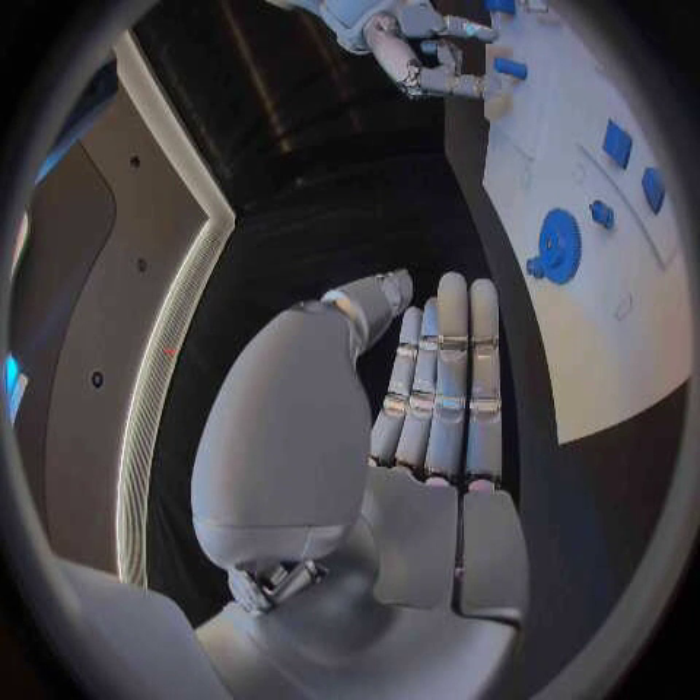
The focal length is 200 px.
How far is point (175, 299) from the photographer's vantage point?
1.03 m

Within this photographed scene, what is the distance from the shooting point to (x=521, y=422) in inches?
10.02

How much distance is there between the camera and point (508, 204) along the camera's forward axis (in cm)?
24.4
